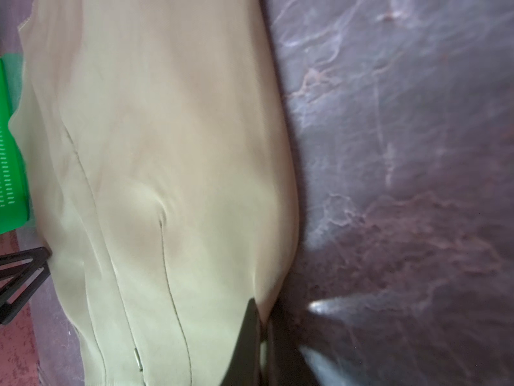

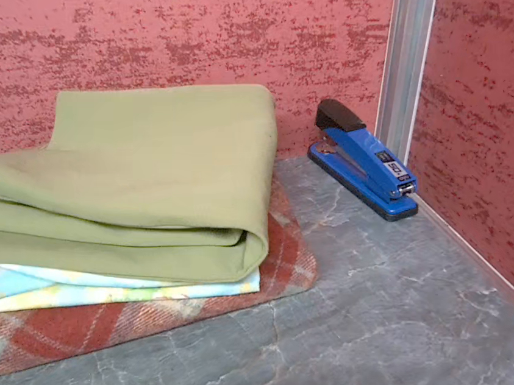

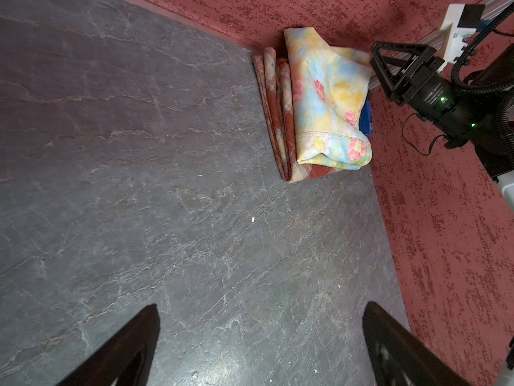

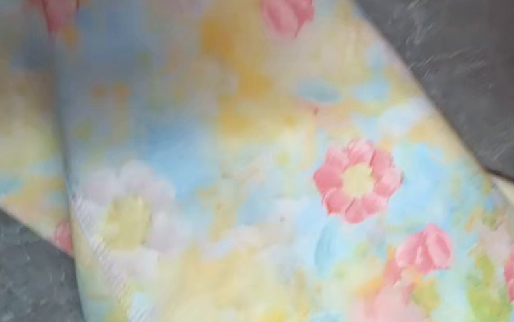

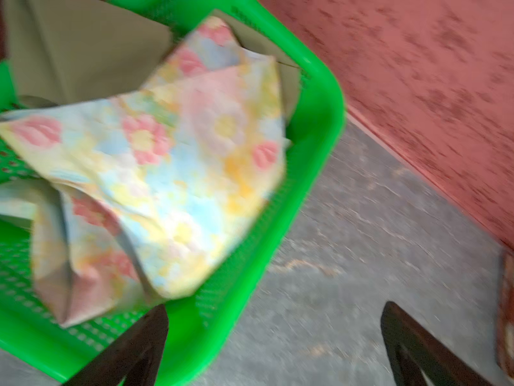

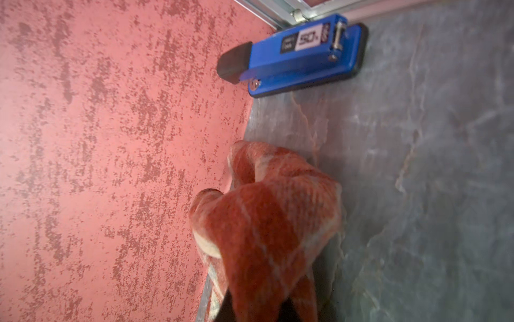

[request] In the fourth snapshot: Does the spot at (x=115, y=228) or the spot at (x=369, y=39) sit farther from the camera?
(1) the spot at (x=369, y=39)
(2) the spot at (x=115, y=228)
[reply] 1
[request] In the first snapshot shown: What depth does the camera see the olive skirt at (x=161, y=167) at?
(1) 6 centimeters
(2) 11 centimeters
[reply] 2
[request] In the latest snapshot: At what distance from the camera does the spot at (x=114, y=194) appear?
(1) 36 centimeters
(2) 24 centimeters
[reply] 2
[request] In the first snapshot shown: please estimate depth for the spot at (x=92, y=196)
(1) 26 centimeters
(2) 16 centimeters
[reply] 2
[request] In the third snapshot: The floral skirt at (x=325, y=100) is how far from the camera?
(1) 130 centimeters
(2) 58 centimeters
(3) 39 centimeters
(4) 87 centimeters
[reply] 3
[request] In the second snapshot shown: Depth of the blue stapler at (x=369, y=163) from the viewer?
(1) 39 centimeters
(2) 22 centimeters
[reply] 1
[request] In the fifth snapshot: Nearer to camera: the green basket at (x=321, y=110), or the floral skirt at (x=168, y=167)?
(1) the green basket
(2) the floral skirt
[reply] 2
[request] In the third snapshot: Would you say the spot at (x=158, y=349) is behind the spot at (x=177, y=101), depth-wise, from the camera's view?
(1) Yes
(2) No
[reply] 2
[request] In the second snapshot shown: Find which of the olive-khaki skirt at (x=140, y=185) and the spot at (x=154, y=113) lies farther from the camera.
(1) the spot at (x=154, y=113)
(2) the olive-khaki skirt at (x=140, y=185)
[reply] 1
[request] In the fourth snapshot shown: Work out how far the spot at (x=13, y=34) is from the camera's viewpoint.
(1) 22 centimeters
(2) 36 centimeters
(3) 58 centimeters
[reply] 1
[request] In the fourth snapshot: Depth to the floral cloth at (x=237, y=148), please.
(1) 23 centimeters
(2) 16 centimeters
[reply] 1
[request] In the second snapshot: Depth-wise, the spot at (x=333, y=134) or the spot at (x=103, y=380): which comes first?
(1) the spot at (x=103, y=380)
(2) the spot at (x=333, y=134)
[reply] 1
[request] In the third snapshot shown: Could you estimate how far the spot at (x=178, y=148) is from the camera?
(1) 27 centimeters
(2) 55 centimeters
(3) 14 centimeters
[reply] 1
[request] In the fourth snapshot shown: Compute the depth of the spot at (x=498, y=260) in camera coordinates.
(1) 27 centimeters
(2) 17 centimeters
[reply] 1
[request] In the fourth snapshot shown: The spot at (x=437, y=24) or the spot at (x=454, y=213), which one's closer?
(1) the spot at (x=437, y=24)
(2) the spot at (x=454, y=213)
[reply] 2
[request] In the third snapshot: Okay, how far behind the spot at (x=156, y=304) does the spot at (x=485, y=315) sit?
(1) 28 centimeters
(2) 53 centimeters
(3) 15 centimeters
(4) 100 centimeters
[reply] 1
